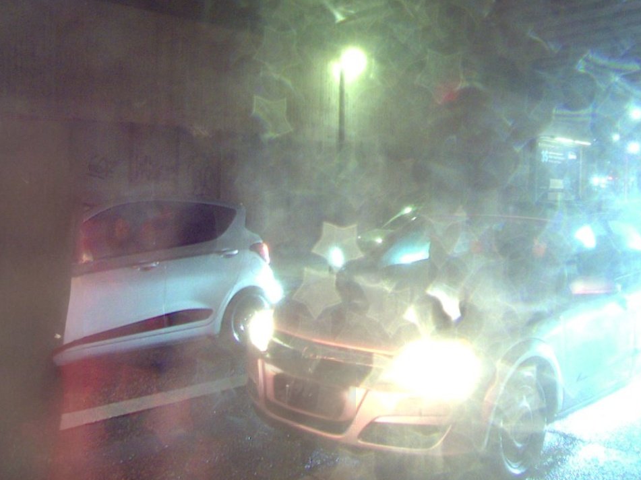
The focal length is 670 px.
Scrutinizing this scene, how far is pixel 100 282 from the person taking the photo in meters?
5.26

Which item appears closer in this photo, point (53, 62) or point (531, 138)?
point (53, 62)

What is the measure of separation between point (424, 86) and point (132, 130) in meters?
9.72

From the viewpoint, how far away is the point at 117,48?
11928 millimetres

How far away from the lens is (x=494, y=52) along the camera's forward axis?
1886 centimetres

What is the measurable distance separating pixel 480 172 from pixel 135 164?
12.6 m

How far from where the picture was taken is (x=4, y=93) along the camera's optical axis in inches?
412

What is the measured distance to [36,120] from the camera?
10902 mm

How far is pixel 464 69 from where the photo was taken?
21.6m

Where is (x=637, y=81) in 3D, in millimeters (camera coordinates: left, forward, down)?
(-10924, 23991, -5316)

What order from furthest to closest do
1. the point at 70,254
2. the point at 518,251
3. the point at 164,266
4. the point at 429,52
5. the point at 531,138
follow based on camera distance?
the point at 531,138
the point at 429,52
the point at 518,251
the point at 164,266
the point at 70,254

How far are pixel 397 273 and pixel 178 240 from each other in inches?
89.9

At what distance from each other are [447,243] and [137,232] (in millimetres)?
2689

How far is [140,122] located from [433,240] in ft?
27.8

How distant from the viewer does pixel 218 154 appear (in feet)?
45.4

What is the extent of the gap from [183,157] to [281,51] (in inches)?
141

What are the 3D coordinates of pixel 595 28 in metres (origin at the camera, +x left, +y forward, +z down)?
(-6.52, 16.29, -4.86)

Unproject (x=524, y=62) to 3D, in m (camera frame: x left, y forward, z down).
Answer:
(-6.01, 20.18, -5.11)

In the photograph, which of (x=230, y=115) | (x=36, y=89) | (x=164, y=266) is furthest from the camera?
(x=230, y=115)

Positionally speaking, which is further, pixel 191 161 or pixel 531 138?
pixel 531 138

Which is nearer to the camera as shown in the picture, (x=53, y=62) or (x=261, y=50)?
(x=53, y=62)

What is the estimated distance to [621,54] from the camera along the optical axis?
755 inches

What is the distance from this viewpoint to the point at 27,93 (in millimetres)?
10741
